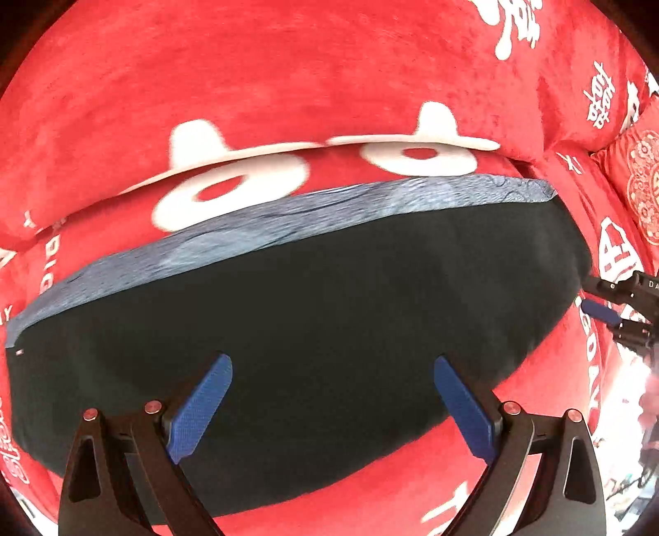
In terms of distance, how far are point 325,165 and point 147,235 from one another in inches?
6.63

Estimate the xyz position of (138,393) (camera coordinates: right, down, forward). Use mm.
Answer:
(-141, 83, 132)

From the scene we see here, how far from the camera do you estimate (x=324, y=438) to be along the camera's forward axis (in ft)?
0.464

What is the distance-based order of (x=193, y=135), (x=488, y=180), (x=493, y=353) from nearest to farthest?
1. (x=193, y=135)
2. (x=493, y=353)
3. (x=488, y=180)

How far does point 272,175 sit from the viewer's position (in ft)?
0.632

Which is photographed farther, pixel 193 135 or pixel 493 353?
pixel 493 353

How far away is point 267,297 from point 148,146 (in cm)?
13.5

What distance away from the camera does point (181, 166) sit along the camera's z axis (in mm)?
140

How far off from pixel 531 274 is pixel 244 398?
0.921 feet

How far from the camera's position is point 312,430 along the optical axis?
14.2 centimetres

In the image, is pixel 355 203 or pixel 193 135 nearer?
pixel 193 135

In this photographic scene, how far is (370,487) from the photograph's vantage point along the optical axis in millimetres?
131

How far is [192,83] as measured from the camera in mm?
99

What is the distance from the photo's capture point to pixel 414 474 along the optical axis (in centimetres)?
13.6

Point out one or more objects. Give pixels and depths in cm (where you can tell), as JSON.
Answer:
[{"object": "pants", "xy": [312, 330], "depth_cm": 16.4}, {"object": "red blanket", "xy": [288, 83]}]

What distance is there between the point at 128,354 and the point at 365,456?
0.188 meters

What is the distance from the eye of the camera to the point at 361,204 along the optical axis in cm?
19.9

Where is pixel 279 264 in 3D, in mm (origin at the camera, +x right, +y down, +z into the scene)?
(-36, -12, 178)
